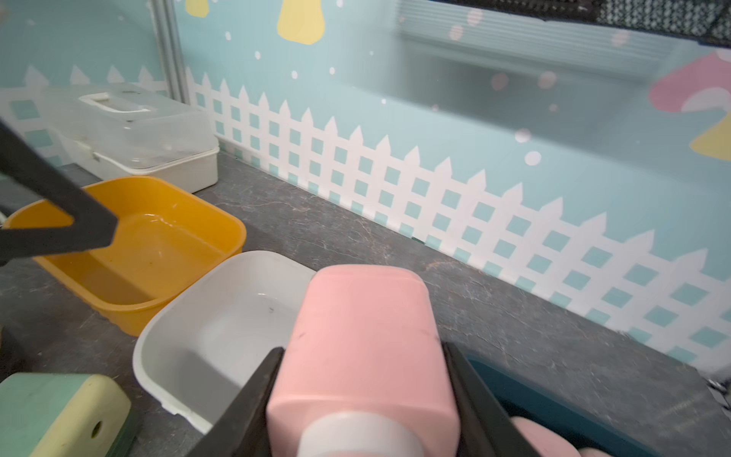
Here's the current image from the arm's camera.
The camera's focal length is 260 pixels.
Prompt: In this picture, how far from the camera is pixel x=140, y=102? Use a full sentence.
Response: The range from the camera to pixel x=140, y=102 is 0.451 m.

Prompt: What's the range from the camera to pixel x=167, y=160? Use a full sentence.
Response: The camera is separated from pixel x=167, y=160 by 0.429 m.

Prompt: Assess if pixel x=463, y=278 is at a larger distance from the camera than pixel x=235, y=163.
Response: No

